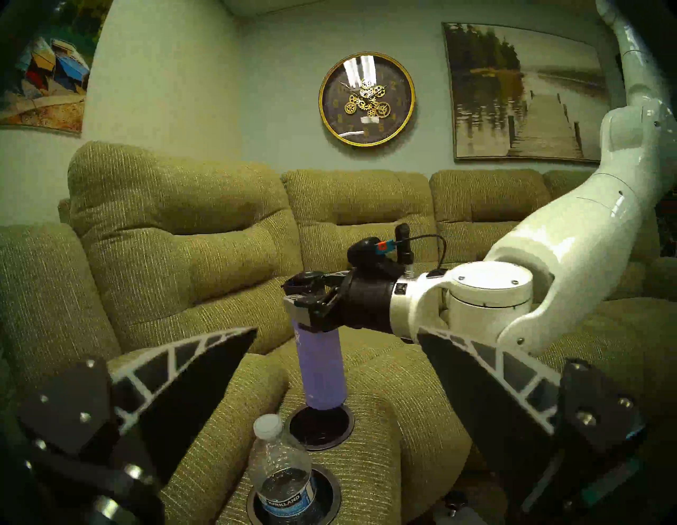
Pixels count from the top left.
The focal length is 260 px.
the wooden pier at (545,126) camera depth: 53.7 inches
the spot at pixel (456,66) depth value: 55.5 inches
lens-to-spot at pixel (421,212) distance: 48.7 inches
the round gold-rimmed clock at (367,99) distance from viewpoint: 60.4 inches
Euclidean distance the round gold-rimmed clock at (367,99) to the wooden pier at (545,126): 44.7 inches
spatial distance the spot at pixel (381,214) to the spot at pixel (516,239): 38.5 inches
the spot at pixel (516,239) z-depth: 9.3 inches
